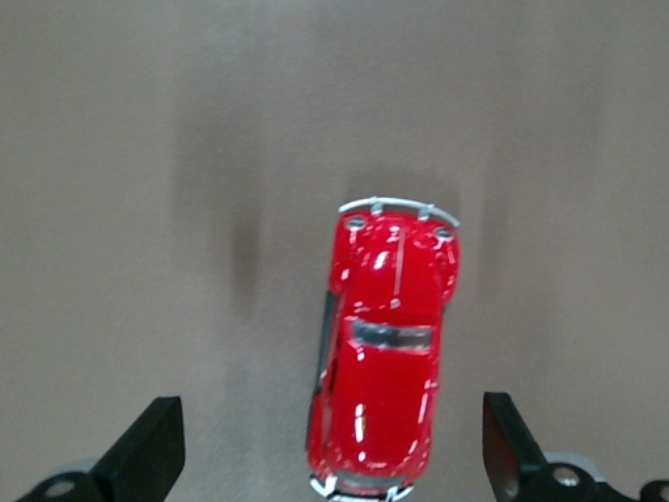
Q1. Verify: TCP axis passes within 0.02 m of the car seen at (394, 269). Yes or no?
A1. No

